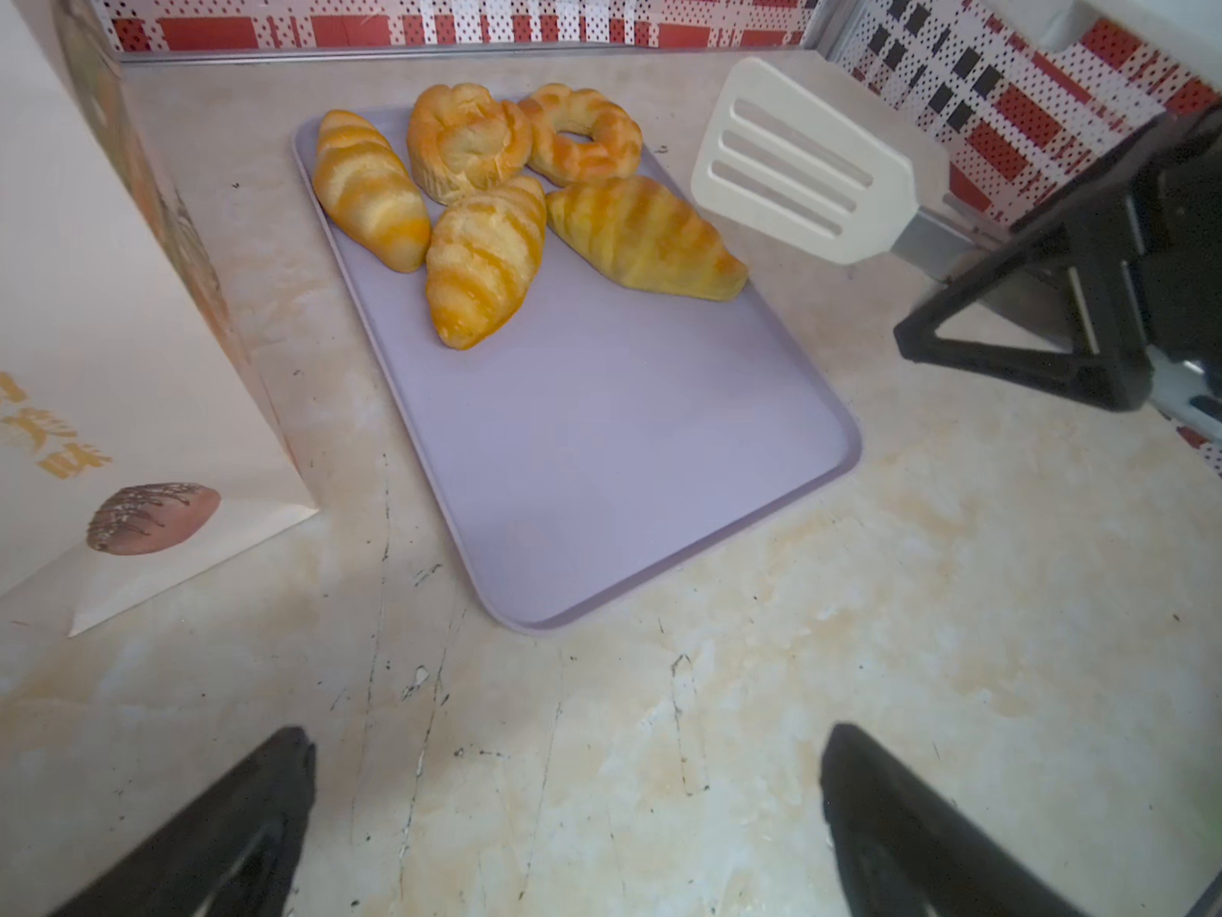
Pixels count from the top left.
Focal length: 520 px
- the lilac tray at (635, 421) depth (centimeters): 32.3
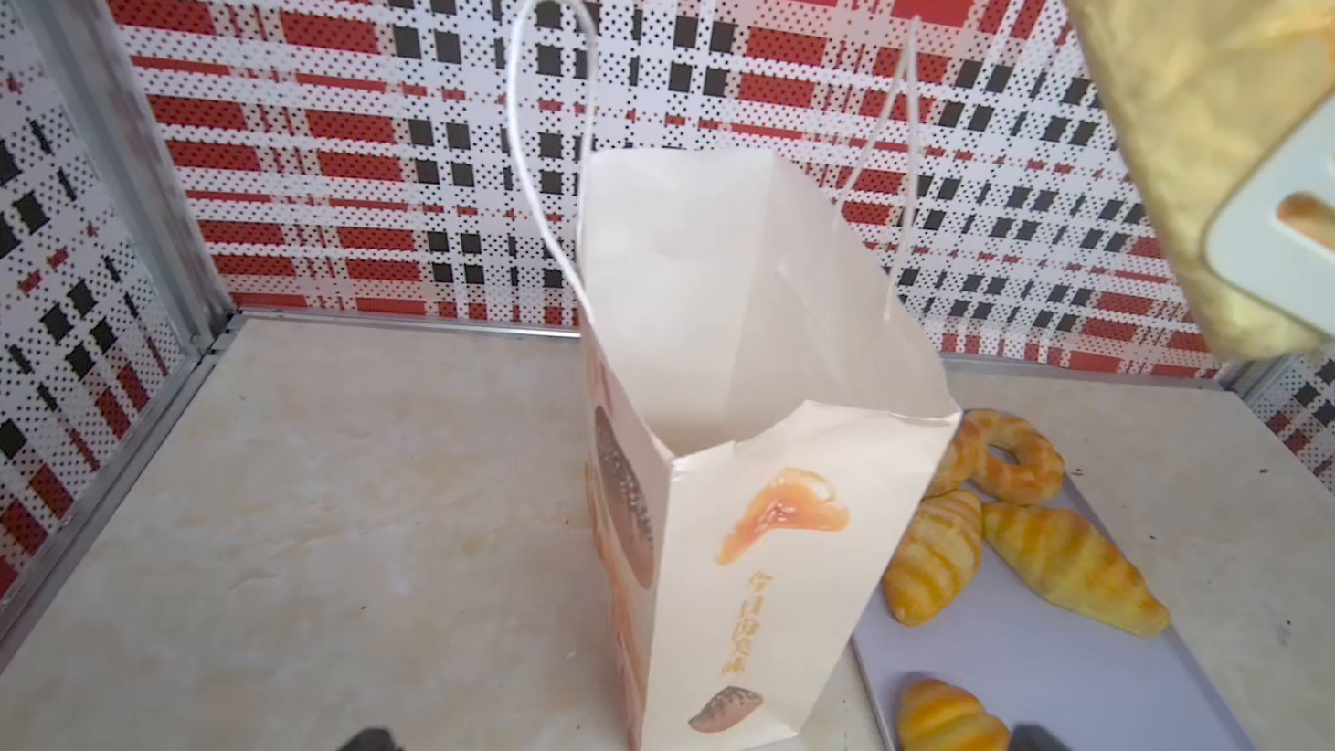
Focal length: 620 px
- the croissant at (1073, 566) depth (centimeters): 47.4
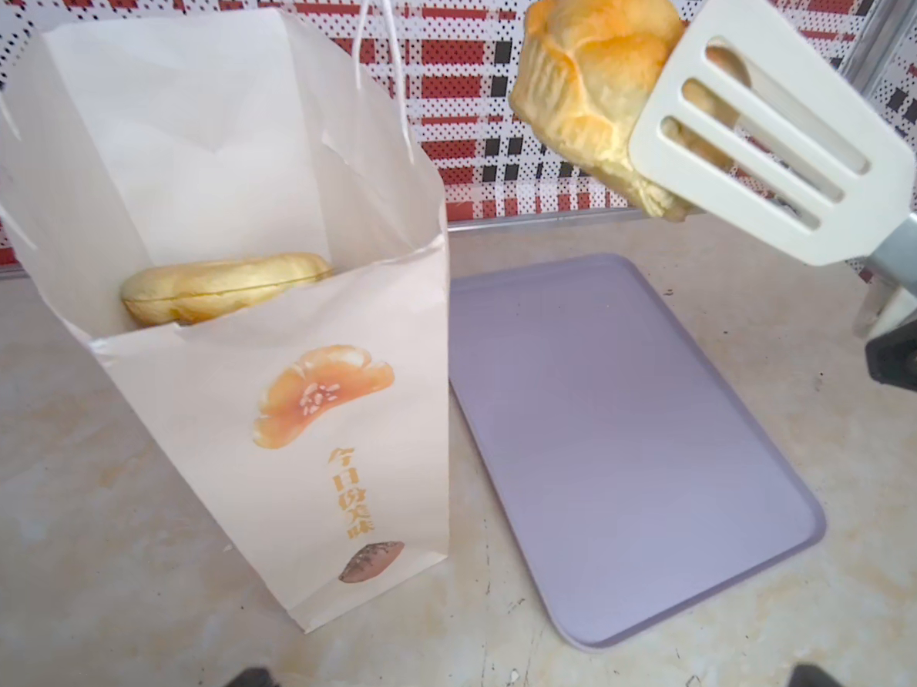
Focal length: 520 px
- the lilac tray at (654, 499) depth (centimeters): 44.8
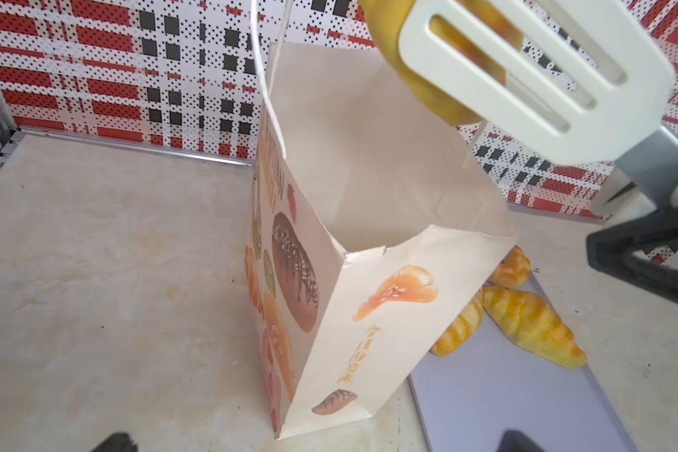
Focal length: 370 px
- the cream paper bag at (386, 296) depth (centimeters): 21.5
